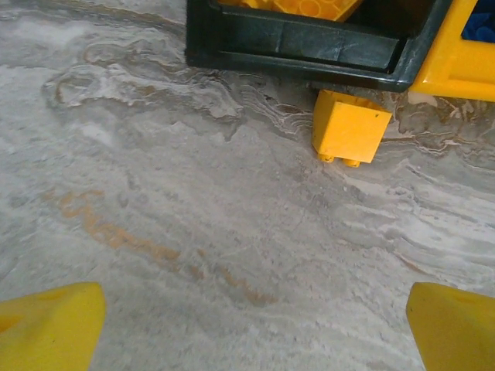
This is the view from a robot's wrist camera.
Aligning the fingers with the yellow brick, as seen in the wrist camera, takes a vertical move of 3.2 cm up.
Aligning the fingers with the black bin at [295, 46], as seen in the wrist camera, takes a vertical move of 6.9 cm up.
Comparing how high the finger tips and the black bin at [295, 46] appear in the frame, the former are lower.
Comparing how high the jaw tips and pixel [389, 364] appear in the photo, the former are higher.
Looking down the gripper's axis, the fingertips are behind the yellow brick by 8.6 cm.
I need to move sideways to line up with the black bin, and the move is 1.9 cm right.
